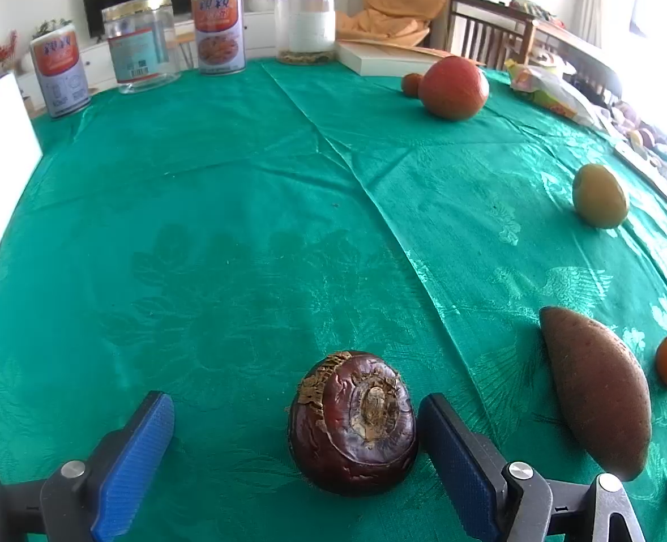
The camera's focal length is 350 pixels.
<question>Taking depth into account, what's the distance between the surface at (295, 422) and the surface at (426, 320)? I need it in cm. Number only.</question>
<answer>7.7</answer>
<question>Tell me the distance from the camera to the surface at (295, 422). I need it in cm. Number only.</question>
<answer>8.9</answer>
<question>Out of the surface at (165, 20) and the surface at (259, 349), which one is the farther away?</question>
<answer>surface at (165, 20)</answer>
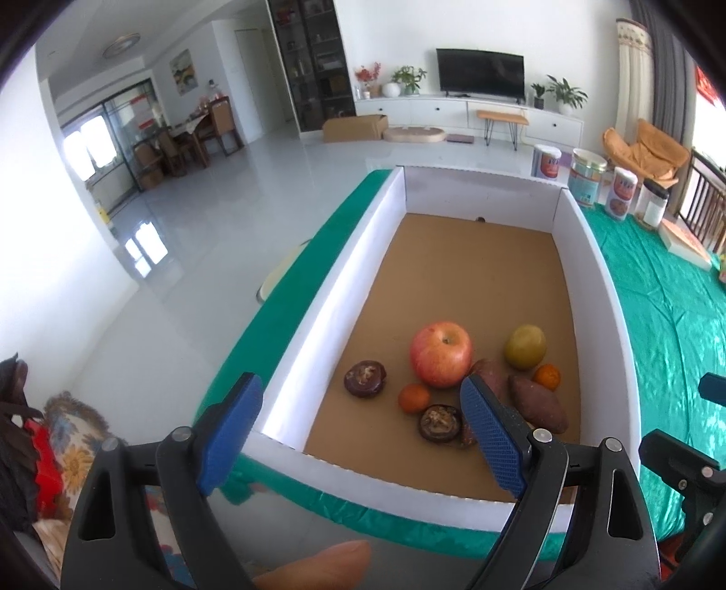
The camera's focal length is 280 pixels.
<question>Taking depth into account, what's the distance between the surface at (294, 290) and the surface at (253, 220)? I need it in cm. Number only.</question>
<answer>160.3</answer>
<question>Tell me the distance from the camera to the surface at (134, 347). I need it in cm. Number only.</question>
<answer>117.8</answer>
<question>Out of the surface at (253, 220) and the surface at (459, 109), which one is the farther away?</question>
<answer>surface at (459, 109)</answer>
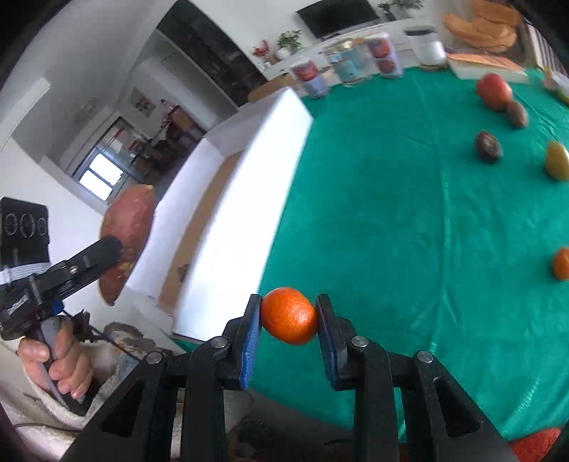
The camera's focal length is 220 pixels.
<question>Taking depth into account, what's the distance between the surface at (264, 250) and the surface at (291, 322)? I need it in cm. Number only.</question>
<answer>21.1</answer>
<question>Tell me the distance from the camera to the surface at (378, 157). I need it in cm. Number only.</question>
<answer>27.7</answer>
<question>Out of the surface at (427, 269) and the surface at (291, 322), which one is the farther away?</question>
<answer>surface at (427, 269)</answer>
